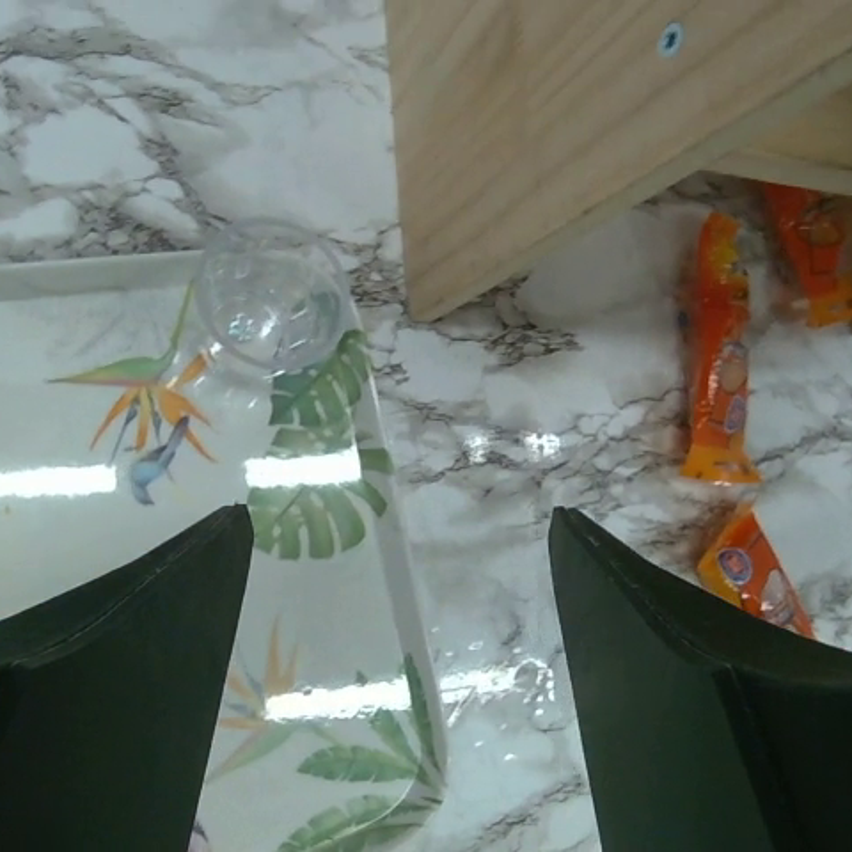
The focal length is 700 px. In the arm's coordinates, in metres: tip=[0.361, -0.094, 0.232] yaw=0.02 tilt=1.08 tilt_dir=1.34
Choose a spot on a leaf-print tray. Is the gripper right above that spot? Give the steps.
Leaf-print tray: pixel (52, 425)
Where the gripper would land: (234, 532)
Error right in the picture ≈ -0.081 m
Error up in the picture ≈ 0.046 m
Picture right, in the arm's axes = (cos(yaw), sin(yaw)) = (cos(0.02), sin(0.02)) = (1.000, 0.020)
Picture up, in the arm's axes = (-sin(yaw), cos(yaw)) = (-0.020, 1.000)
Move = error right · picture right + error up · picture up = -0.081 · (1.000, 0.020) + 0.046 · (-0.020, 1.000) = (-0.082, 0.044) m
Target = tip + move = (0.361, -0.094) + (-0.082, 0.044) = (0.279, -0.050) m
Distance to move = √((-0.082)² + 0.044²) = 0.093 m
Lined up (within 0.02 m)? 0.093 ≥ 0.02, so no
